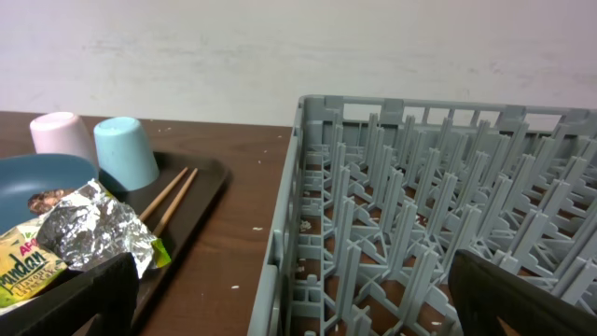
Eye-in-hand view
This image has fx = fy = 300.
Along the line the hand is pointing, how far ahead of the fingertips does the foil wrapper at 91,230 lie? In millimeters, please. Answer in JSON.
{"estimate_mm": 140}

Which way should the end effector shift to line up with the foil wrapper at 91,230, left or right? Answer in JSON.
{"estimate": "left"}

